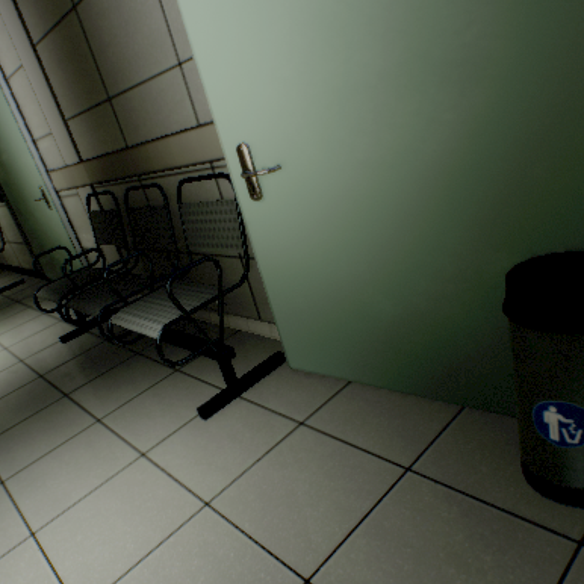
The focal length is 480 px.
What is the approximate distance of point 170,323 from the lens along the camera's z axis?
2.06 m

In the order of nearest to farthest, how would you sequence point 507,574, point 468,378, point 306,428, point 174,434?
point 507,574, point 468,378, point 306,428, point 174,434

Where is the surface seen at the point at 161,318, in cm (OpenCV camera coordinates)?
(-60, 13, 216)

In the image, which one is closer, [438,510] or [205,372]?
[438,510]

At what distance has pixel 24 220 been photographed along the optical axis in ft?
17.2

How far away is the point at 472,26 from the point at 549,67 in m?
0.21

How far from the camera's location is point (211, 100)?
1.88 meters

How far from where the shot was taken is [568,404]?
48.3 inches

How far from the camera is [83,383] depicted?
9.29 ft

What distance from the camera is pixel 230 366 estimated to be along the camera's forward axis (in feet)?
7.31

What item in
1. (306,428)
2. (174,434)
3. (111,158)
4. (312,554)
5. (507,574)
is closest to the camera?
(507,574)

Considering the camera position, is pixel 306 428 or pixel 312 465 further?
pixel 306 428

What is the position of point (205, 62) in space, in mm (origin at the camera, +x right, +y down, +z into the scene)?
(-329, -841, 1818)

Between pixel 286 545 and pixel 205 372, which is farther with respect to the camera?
pixel 205 372

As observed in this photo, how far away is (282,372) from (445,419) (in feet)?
2.78

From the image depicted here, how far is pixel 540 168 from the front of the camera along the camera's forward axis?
1295 millimetres

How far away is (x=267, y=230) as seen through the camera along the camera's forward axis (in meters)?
2.01

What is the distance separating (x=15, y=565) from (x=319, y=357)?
141cm

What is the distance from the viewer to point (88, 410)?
2.51 m

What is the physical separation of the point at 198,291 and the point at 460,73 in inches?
58.9

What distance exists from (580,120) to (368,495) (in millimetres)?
1182

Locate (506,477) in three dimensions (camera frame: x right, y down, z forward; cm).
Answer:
(64, 57, 149)

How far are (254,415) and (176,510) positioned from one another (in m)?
0.55
